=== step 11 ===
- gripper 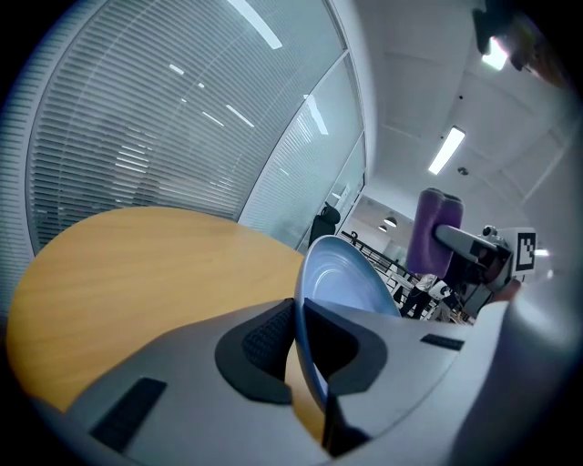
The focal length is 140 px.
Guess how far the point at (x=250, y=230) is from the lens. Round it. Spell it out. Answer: seventy-six centimetres
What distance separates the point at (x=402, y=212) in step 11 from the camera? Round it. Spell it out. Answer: two hundred ninety-two centimetres
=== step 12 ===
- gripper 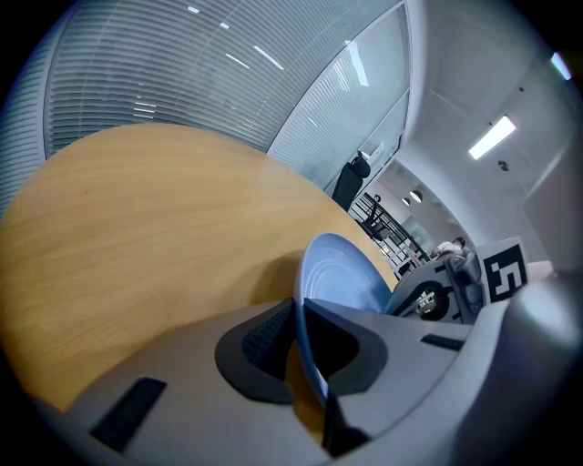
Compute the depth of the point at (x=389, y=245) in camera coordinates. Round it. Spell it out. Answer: three hundred thirty centimetres
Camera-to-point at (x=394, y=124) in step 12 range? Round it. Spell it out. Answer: one hundred thirty-nine centimetres
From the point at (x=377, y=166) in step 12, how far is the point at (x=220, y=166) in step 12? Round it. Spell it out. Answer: three hundred twenty centimetres
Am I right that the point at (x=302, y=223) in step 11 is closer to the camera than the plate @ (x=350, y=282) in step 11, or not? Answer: no
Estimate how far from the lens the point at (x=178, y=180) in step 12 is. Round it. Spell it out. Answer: seventeen centimetres
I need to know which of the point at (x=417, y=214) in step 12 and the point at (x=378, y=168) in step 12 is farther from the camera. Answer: the point at (x=417, y=214) in step 12
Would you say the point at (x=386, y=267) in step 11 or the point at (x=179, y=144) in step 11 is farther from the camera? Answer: the point at (x=386, y=267) in step 11
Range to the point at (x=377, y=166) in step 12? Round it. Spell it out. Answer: two hundred forty-eight centimetres
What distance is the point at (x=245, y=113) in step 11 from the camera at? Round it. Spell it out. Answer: fifty-two centimetres
